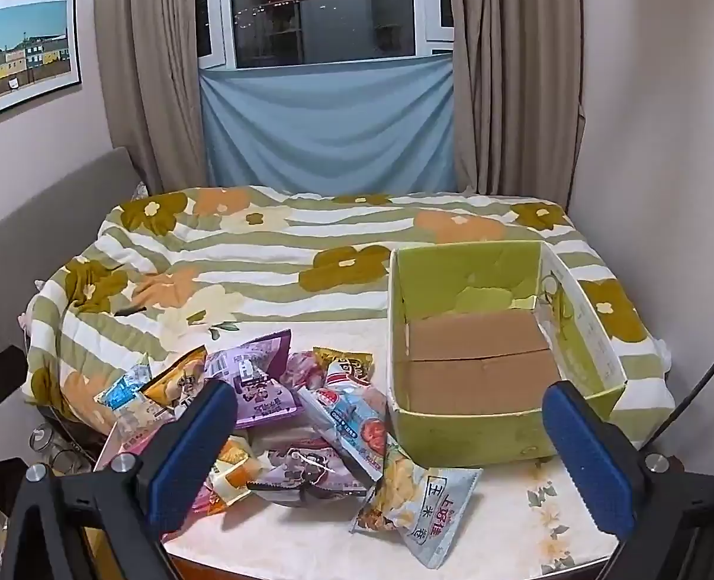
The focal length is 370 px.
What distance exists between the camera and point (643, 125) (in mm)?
793

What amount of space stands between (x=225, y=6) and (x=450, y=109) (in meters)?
1.196

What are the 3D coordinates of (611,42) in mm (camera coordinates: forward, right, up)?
(841, 911, 908)

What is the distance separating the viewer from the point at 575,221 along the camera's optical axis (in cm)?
137.3

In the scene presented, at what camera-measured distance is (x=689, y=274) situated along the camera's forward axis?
0.658 metres

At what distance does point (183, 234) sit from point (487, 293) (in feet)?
3.691

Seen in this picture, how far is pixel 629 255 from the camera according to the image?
0.966m

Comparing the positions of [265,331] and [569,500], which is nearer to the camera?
[569,500]

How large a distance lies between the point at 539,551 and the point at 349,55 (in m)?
1.781

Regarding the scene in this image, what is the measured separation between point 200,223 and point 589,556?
4.684 ft

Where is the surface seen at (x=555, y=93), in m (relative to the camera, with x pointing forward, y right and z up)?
(1.209, 0.831, 0.839)

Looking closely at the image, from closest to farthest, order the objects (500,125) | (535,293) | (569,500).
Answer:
(569,500)
(535,293)
(500,125)

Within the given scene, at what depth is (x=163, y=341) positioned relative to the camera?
0.887 metres

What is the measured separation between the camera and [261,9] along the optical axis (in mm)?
1306

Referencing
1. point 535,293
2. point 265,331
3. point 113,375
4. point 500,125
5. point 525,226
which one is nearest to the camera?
point 535,293

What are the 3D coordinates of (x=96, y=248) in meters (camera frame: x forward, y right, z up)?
(1.030, -0.926, 0.134)

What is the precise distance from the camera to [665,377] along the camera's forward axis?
702 millimetres

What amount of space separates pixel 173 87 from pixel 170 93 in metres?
0.031

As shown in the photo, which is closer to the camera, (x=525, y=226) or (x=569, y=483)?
(x=569, y=483)

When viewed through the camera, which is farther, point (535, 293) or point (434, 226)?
point (434, 226)

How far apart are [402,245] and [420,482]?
84.2cm

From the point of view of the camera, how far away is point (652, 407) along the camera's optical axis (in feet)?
1.718

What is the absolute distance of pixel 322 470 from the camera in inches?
12.57
